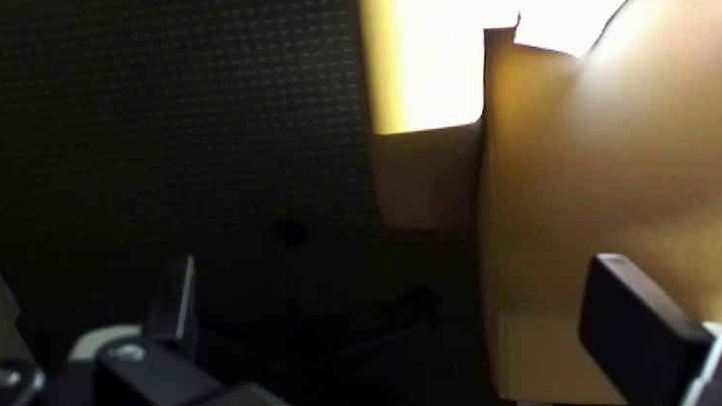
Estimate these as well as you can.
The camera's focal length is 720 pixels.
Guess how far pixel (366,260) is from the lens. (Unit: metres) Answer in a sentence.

The range from the camera to pixel (366,260) is 1.6 metres.

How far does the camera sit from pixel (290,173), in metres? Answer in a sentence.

Along the camera's viewing axis, pixel (290,173) is 1.4 metres out.

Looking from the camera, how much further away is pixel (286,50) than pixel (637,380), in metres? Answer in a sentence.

The additional distance from the camera to pixel (286,50), beyond pixel (637,380), is 1.1 metres.

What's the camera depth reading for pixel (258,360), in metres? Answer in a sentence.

The range from the camera to pixel (258,360) is 1.7 metres.

